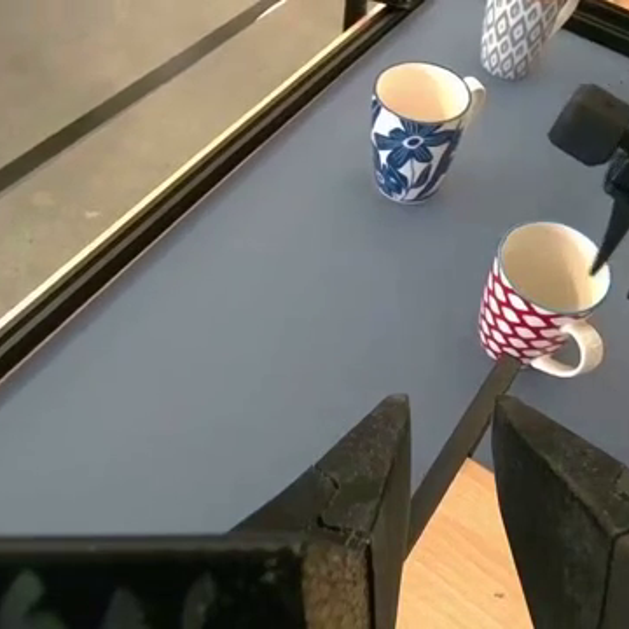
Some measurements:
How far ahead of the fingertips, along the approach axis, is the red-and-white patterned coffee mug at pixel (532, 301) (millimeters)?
Roughly 273 millimeters ahead of the tips.

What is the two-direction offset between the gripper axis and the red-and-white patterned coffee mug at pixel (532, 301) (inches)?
To center the red-and-white patterned coffee mug at pixel (532, 301) on the tool axis, the gripper moves 3.1 inches right and 2.6 inches down.

